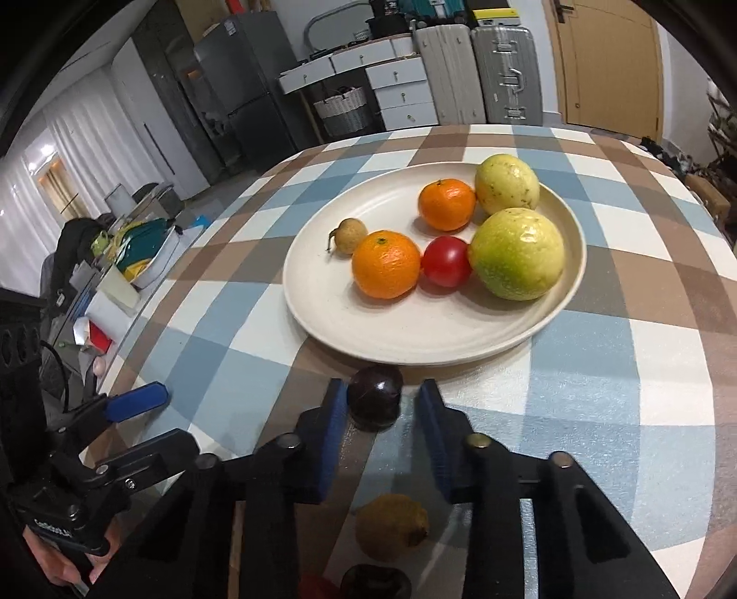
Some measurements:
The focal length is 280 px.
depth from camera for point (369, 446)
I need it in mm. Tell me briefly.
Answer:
The z-distance from the camera to point (369, 446) is 125 millimeters.
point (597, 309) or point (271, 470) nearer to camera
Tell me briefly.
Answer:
For point (597, 309) versus point (271, 470), closer to the camera is point (271, 470).
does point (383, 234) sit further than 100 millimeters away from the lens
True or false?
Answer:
True
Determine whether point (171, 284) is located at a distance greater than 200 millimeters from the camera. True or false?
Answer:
True
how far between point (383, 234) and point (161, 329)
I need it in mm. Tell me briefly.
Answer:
Point (161, 329) lies at a distance from point (383, 234) of about 267 millimeters.
